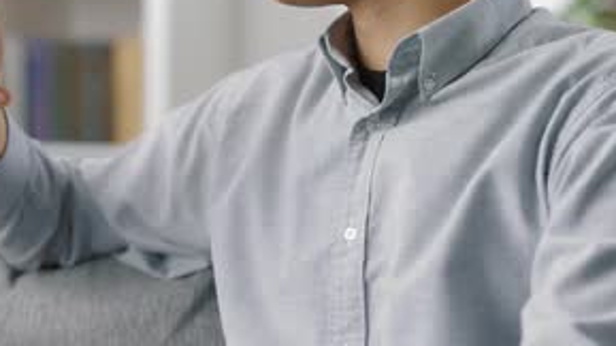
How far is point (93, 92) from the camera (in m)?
3.744
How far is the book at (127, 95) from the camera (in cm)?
372.1
